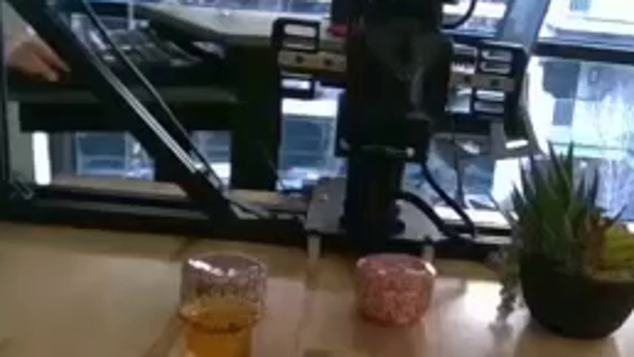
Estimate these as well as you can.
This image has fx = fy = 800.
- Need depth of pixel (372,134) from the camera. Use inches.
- 28.5 inches.
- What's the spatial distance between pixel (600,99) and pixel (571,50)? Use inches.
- 10.1 inches.
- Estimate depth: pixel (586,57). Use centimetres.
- 352.9 centimetres.
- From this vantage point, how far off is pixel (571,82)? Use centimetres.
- 354.8 centimetres.
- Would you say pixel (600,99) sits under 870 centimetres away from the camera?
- Yes.
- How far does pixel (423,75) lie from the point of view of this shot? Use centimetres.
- 56.6 centimetres.
